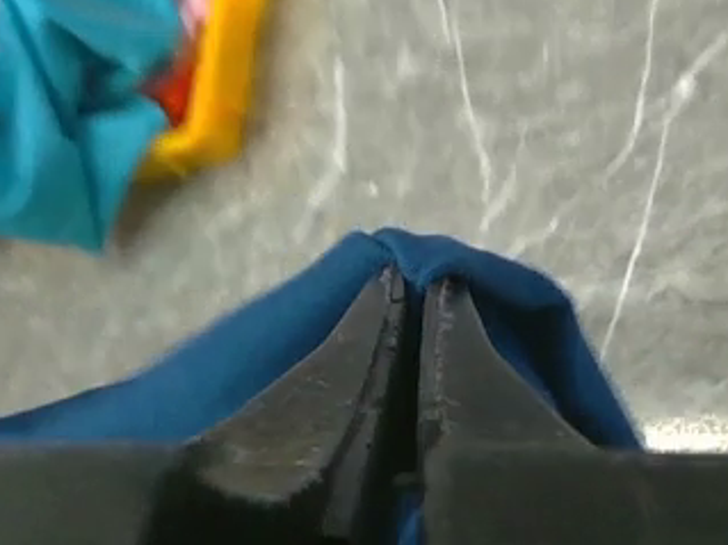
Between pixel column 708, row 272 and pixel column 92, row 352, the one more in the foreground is pixel column 708, row 272.
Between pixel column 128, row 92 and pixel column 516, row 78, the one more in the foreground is pixel column 516, row 78.
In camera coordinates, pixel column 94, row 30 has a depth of 27.0 in.
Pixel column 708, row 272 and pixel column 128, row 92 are 18.4 in apart.
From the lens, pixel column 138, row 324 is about 29.9 in away.
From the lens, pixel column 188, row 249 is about 29.5 in away.
